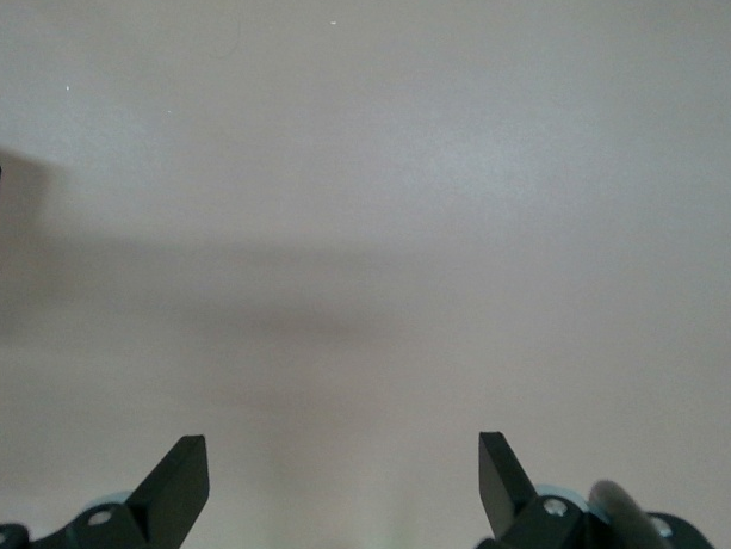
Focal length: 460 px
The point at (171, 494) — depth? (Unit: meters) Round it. 0.12 meters
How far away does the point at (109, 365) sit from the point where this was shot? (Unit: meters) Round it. 0.67 meters
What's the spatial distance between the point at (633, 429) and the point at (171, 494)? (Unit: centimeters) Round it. 68 centimeters
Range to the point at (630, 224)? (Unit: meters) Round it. 0.58 meters
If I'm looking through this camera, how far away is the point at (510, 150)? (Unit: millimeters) 580 millimeters
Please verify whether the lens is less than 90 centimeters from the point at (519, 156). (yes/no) Yes
